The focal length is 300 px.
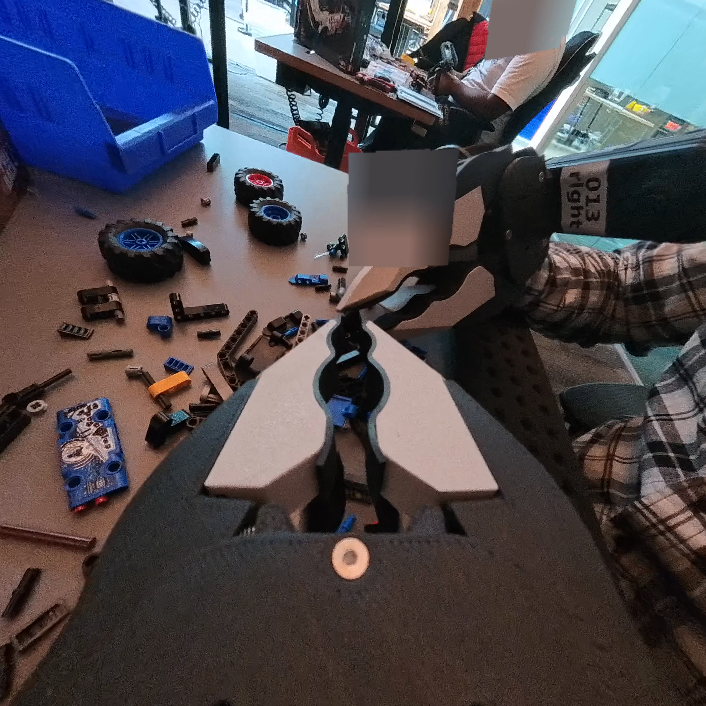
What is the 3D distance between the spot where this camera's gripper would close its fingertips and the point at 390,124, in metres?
1.691

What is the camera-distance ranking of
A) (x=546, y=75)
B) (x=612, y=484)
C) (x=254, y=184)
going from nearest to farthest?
1. (x=612, y=484)
2. (x=254, y=184)
3. (x=546, y=75)

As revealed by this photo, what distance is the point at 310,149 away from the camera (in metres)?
1.646

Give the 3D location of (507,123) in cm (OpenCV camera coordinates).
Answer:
(78.7, -117.2, 151.2)

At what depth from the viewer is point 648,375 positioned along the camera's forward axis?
5.606 ft

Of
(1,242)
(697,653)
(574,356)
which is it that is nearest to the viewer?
(697,653)

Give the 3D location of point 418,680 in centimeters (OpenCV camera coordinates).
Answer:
(0.8, 4.2, 3.8)

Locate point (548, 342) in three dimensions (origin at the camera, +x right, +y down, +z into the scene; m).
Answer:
(1.100, -0.059, 1.664)

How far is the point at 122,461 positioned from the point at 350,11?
5.357 ft

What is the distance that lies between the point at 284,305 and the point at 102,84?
40.9 centimetres

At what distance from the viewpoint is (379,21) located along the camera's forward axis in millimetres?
2914

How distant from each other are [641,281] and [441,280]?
0.939 feet

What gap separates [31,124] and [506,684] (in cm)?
43.1

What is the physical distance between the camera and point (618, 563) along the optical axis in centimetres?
22.5

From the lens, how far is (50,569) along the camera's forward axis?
133 mm

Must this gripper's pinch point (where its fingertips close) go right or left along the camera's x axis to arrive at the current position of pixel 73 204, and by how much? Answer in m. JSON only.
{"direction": "left", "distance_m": 0.260}

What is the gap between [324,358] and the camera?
0.342 feet

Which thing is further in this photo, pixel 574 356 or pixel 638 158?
pixel 574 356

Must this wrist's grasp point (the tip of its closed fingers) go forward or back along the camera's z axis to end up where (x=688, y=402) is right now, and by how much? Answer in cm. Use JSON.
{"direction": "forward", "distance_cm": 8.5}

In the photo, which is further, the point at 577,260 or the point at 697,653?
the point at 577,260

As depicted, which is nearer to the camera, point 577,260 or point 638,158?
point 638,158

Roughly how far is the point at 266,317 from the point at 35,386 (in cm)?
14.7

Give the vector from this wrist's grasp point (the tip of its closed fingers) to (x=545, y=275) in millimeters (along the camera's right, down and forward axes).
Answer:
(202, -66, 160)

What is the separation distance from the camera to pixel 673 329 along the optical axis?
1.011ft

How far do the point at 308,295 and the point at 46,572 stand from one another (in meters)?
0.239

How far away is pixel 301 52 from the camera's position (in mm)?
1227

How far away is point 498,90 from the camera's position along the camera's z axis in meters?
1.339
